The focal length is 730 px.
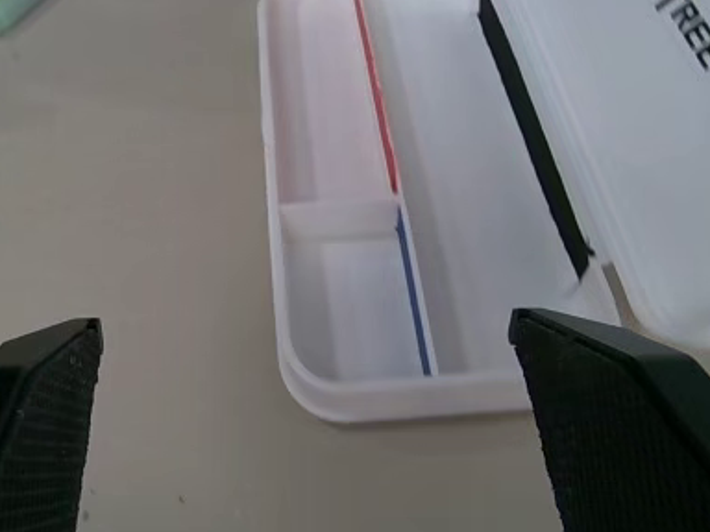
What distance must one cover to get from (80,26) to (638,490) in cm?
30.5

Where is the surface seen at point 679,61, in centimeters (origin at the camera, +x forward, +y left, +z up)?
(20.8, -8.6, 5.5)

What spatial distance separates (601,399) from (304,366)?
13.5 centimetres

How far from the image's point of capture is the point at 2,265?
0.231m

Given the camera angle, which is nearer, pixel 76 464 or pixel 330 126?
pixel 76 464

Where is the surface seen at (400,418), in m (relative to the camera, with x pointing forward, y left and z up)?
(0.201, -0.012, -0.041)

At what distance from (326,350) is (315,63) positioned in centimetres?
13.1

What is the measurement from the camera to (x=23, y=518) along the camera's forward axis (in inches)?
2.60

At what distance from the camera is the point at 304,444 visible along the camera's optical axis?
0.194 meters

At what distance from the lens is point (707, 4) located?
0.202 metres

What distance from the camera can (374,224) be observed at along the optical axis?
241mm

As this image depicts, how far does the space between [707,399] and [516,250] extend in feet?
0.541

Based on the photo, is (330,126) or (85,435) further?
(330,126)

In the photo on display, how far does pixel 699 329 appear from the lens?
196 millimetres

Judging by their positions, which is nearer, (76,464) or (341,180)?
(76,464)

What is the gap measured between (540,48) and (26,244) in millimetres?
191

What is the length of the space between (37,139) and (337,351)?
14.6 centimetres

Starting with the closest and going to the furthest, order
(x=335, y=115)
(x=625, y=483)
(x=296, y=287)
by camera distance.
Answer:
(x=625, y=483) < (x=296, y=287) < (x=335, y=115)

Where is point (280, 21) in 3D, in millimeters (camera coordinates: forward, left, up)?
(310, 32, 104)

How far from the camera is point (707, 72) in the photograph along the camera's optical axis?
0.200 metres

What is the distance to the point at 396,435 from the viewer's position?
0.646 feet

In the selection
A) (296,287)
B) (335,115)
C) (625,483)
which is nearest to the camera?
(625,483)

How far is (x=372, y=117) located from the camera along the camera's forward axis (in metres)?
0.275
